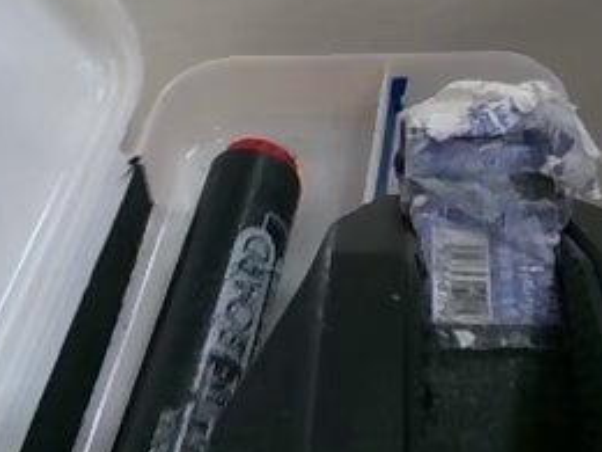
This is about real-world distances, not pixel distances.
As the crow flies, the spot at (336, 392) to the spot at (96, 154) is 114 millimeters.
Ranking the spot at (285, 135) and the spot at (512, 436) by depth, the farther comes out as the spot at (285, 135).
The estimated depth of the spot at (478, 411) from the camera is 75 millimeters.
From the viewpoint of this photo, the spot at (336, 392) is 64 millimeters away.
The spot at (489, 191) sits 86 millimeters from the camera.
